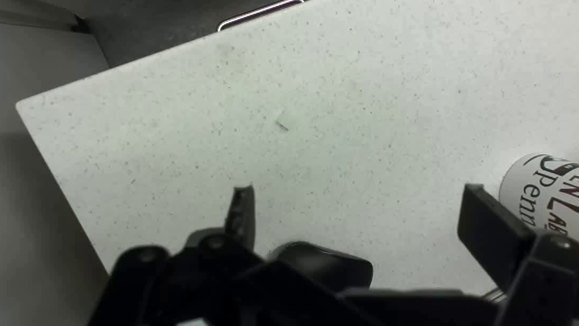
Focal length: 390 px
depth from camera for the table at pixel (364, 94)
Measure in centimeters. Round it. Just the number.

37

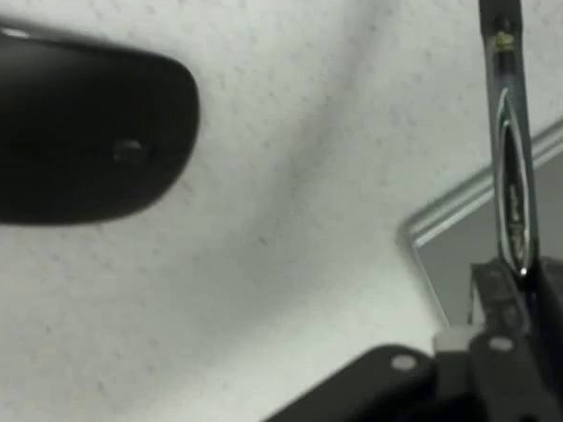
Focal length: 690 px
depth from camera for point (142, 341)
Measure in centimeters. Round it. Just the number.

31

